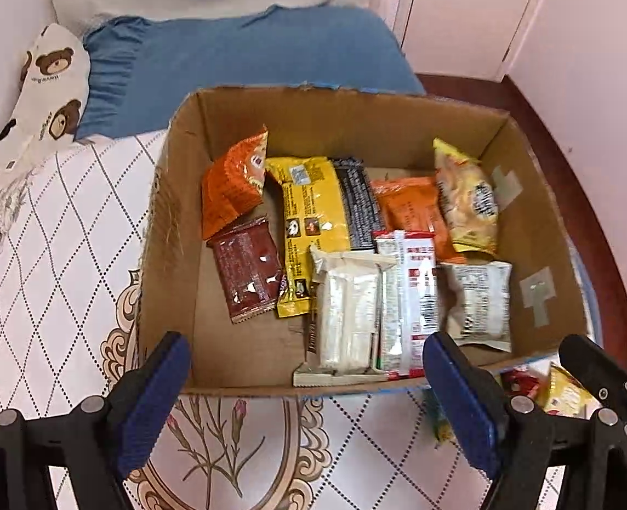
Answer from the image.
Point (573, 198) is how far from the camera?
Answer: 1453 millimeters.
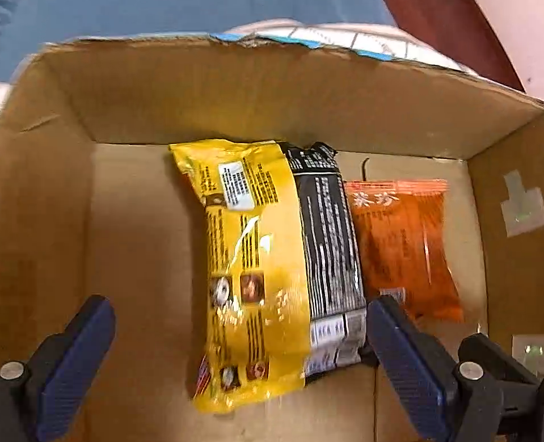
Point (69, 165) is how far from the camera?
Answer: 177 millimeters.
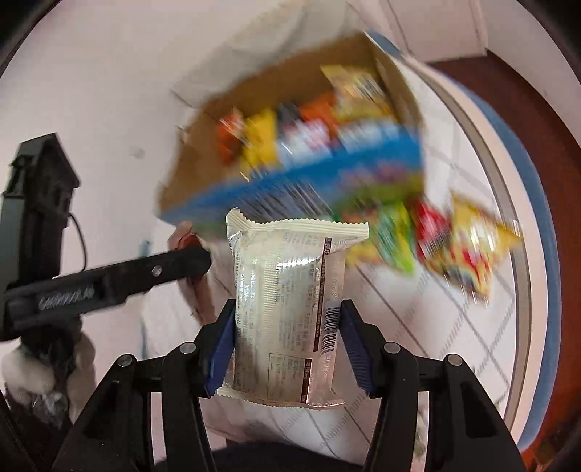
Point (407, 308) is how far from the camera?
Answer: 200 millimeters.
